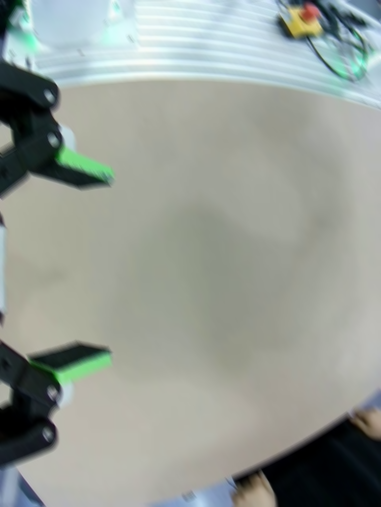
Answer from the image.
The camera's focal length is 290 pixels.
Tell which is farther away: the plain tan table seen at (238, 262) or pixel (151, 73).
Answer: pixel (151, 73)
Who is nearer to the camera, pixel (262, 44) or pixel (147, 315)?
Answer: pixel (147, 315)
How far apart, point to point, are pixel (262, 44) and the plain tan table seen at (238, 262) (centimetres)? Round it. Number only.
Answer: 51
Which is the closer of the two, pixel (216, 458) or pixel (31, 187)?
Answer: pixel (31, 187)
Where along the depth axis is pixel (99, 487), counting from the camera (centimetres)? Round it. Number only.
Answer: 30
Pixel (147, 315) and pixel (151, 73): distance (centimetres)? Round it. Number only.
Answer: 41
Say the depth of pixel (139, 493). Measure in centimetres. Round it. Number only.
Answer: 32
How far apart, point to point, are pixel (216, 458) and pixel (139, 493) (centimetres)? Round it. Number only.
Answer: 13
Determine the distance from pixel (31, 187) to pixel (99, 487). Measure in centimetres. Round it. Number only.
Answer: 41
